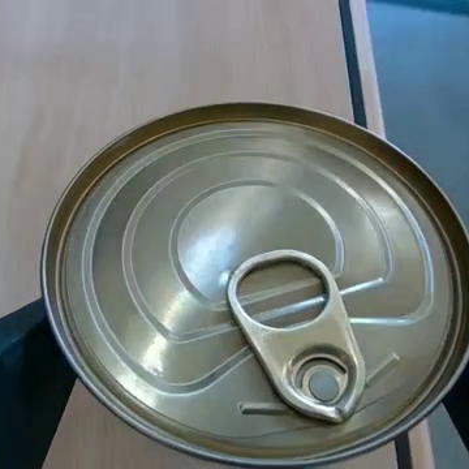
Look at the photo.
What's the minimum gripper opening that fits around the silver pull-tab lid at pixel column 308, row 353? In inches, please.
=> 0.7
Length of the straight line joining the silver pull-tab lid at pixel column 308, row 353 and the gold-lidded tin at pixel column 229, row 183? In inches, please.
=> 1.5
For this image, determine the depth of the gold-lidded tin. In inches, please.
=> 3.6
